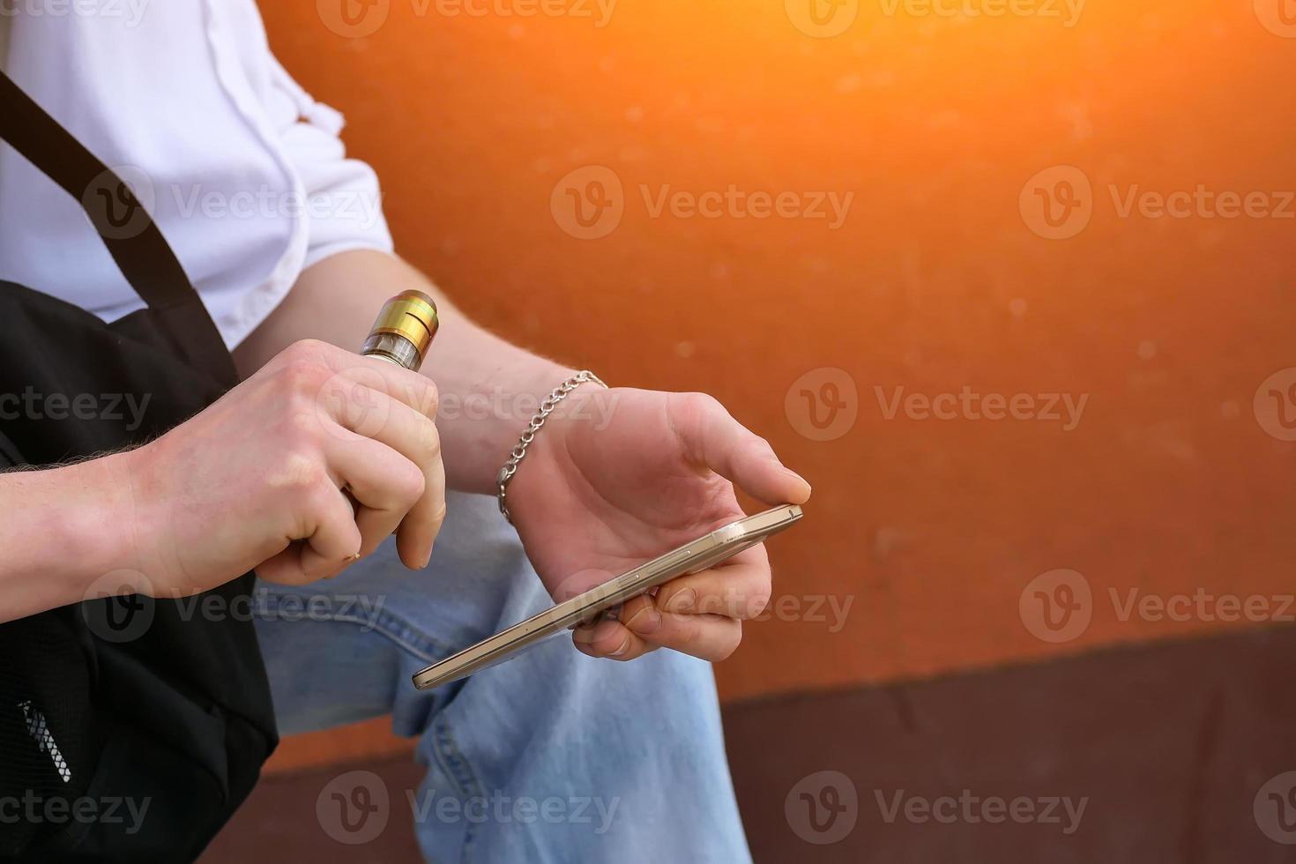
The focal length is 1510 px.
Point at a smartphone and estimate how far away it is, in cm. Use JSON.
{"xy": [612, 593], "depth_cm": 49.5}
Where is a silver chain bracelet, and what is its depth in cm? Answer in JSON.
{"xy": [534, 429], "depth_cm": 59.3}
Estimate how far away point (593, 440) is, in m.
0.57
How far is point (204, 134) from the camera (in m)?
0.64
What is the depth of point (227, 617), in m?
0.55
